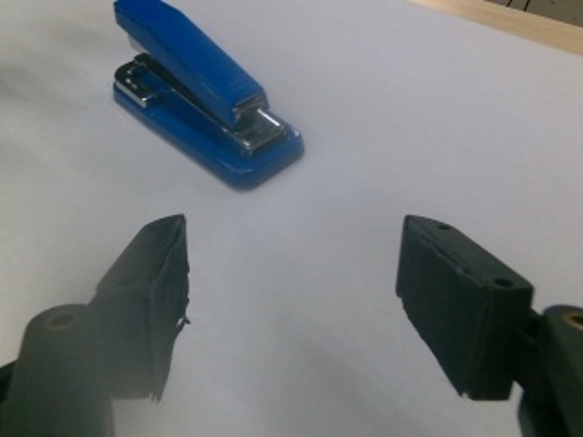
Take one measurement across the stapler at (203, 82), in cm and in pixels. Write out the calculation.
Physical size ≈ 5.7 cm
Edge pixels: (159, 132), (228, 56)
Size in pixels = √((228 - 159)² + (132 - 56)²) = 103 px
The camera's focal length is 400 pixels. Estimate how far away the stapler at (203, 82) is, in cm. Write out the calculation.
Depth = focal length × physical size / size in pixels = 400 × 5.7 / 103 = 22.1 cm
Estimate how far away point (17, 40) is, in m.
0.32
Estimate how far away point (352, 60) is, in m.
0.28
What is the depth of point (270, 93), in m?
0.26
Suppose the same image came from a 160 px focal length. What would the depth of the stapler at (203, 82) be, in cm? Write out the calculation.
Depth = focal length × physical size / size in pixels = 160 × 5.7 / 103 = 8.9 cm
